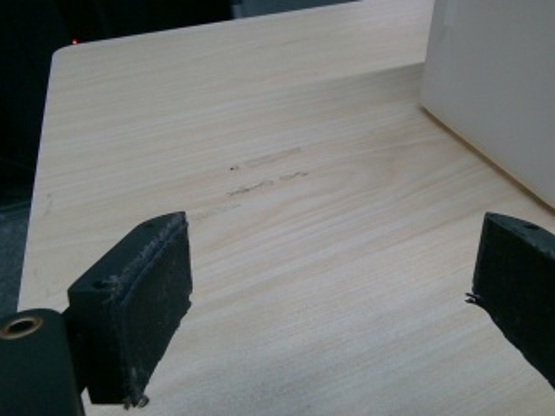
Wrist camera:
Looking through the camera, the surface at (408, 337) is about 15.9 cm away.
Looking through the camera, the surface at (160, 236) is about 8.6 cm away.
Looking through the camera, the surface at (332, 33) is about 42.7 cm away.
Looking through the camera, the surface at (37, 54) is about 107.6 cm away.
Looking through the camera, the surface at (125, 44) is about 44.6 cm away.
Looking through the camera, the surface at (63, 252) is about 21.1 cm away.
